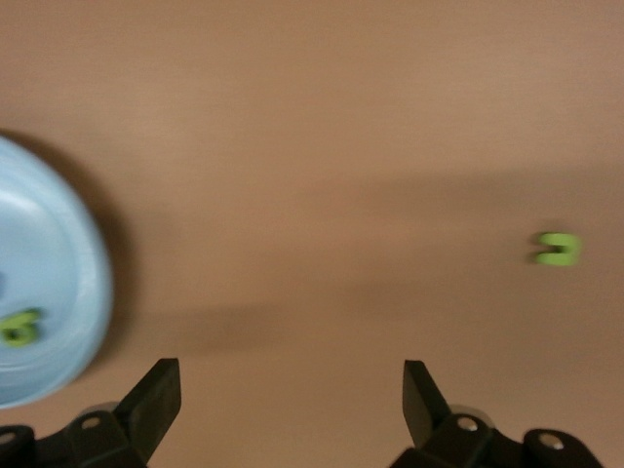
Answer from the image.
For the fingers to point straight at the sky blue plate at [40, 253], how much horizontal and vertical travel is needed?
Left by 18.6 cm; up by 4.2 cm.
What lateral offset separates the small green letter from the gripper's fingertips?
Right by 18.7 cm.
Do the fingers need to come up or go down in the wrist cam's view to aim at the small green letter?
Up.
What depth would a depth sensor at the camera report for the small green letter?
27.3 cm.
